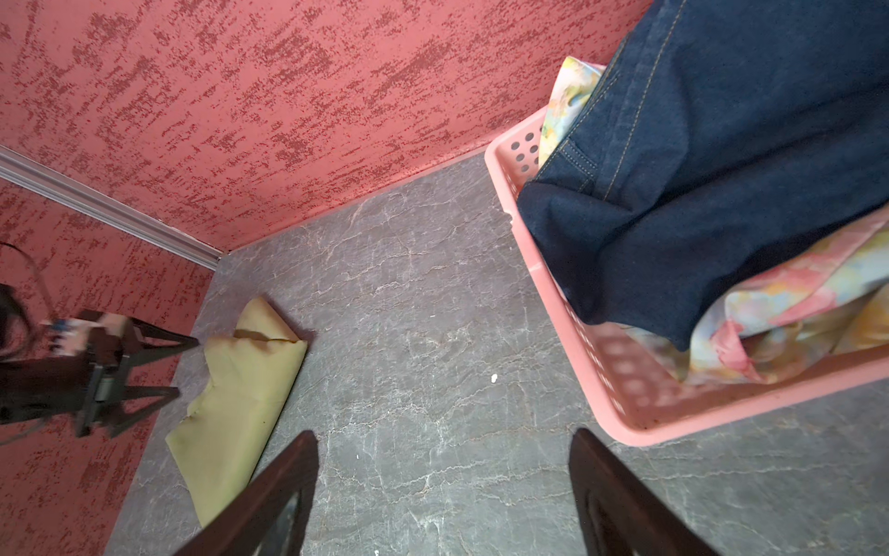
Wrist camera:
Test item: indicate whether the pastel flowered skirt at <794, 313> is located left or right of the gripper.

right

Range to the dark blue denim skirt at <722, 167> in mm?

217

Is the dark blue denim skirt at <722, 167> positioned to the left or right of the gripper in this frame?

right

How far does the TCP still need to travel forward to reach the level of the pastel flowered skirt at <794, 313> in mm?

78

Which way, up or down in the wrist camera picture, should the jaws move so they point straight at the dark blue denim skirt at <722, 167>?

up

